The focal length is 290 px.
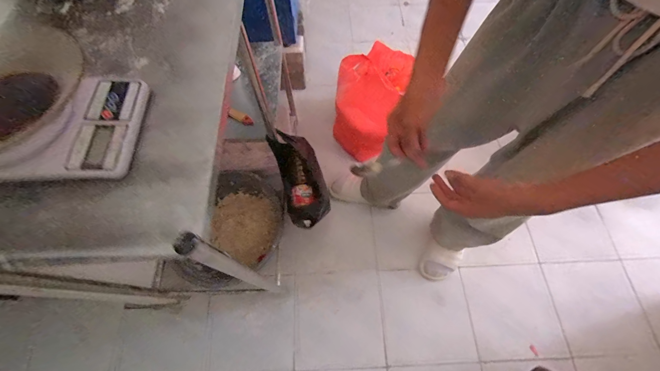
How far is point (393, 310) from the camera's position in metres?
1.026

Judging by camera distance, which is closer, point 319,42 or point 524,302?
point 524,302

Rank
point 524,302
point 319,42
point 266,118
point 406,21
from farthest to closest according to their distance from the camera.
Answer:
point 319,42 → point 406,21 → point 524,302 → point 266,118

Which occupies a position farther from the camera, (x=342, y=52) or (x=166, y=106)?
(x=342, y=52)

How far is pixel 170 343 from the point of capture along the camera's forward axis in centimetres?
100.3

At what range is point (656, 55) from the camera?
1.192 ft

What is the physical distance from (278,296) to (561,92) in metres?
0.975

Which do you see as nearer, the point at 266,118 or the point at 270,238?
the point at 266,118

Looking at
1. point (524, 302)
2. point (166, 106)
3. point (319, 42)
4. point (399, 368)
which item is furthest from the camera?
point (319, 42)

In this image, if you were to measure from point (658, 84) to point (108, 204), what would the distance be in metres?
0.706

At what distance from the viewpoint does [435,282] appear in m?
1.058

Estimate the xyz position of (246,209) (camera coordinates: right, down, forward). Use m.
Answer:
(-0.299, 0.085, 1.033)

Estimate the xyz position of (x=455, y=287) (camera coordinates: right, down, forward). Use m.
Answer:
(0.461, 0.378, 1.060)

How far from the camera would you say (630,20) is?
1.213 feet

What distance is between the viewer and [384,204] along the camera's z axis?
3.491 ft

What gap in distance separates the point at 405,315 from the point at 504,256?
0.455m

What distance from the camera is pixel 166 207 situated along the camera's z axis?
335 millimetres

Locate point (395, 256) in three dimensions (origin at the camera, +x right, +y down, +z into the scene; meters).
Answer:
(0.250, 0.269, 1.092)

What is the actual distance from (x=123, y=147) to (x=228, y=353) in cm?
85.2

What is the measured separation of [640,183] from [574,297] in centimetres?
101.9

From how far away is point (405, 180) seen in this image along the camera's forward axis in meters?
1.016

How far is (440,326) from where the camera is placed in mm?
1005
